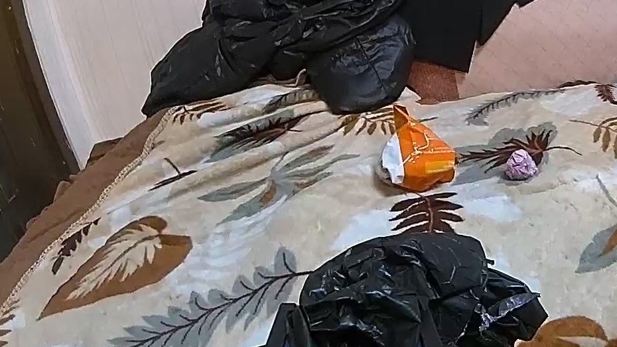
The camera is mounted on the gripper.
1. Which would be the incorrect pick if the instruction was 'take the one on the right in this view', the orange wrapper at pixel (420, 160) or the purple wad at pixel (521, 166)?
the orange wrapper
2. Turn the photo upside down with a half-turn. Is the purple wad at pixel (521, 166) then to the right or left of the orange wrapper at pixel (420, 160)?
left
